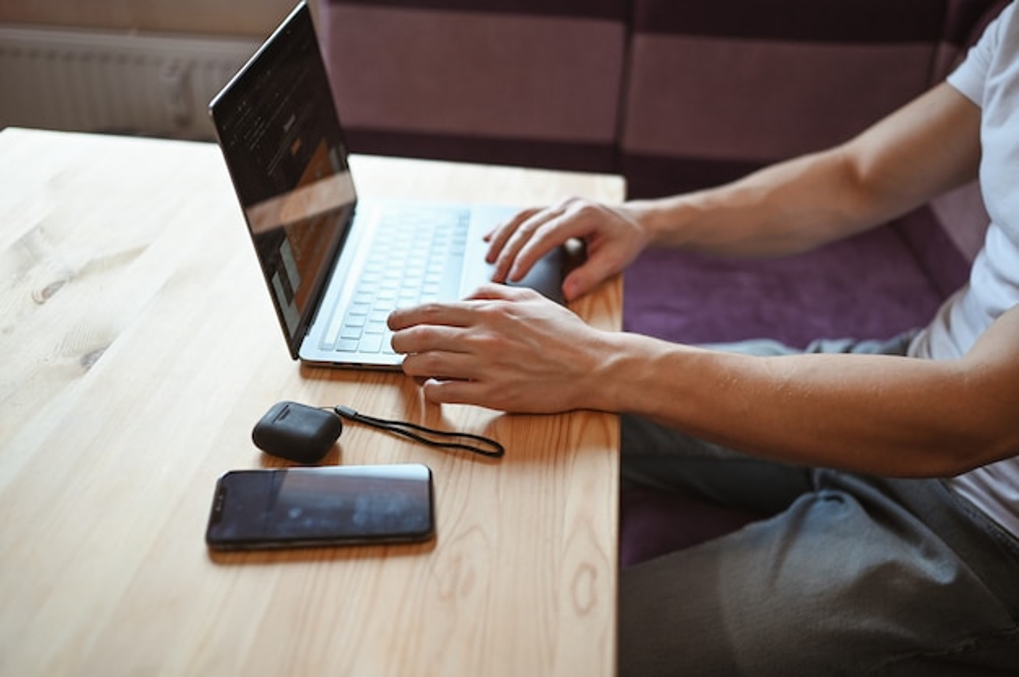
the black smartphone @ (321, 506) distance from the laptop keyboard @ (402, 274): 0.27 m
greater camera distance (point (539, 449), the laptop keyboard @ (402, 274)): The laptop keyboard @ (402, 274)
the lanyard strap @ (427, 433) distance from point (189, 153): 0.47 m
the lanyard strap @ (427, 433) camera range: 1.00 m
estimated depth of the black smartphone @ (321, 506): 0.93 m
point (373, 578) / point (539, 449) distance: 0.16 m
